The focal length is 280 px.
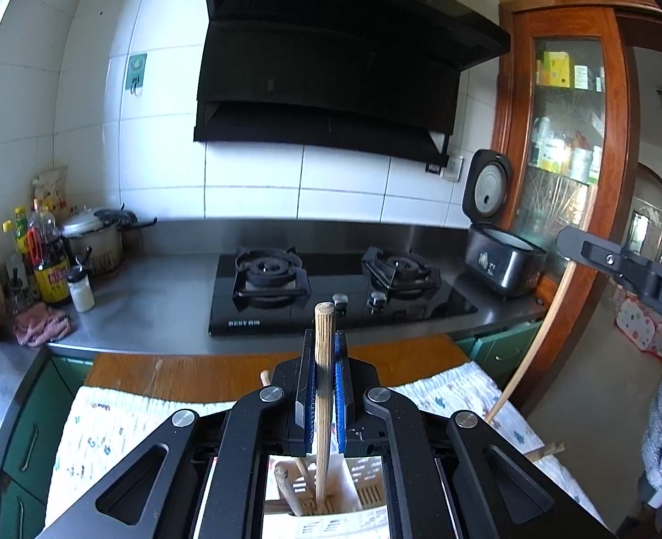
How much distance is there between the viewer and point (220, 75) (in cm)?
62.9

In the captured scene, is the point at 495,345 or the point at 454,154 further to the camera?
the point at 454,154

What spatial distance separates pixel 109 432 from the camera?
273 mm

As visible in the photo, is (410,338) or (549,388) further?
(549,388)

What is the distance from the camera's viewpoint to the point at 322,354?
0.327 feet

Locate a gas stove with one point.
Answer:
[332, 287]

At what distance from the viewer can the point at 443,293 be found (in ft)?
2.805

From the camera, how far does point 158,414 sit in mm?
337

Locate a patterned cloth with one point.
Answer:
[107,430]

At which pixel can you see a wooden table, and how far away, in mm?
[194,370], 443 mm

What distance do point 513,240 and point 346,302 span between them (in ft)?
2.355

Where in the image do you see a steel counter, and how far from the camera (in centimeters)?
(158, 301), 62.4 centimeters

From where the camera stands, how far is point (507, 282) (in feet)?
2.737

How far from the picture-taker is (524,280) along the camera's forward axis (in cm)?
82.6

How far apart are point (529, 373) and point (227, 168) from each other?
1.392 m

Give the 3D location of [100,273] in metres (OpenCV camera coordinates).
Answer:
(-0.710, 0.014, 0.661)

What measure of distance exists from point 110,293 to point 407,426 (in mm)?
830

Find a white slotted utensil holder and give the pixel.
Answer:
(369, 485)

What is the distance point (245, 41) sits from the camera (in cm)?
59.5

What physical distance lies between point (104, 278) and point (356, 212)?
90.7cm

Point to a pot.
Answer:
(93, 241)

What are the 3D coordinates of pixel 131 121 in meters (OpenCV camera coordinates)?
(-0.656, -0.488, 0.667)
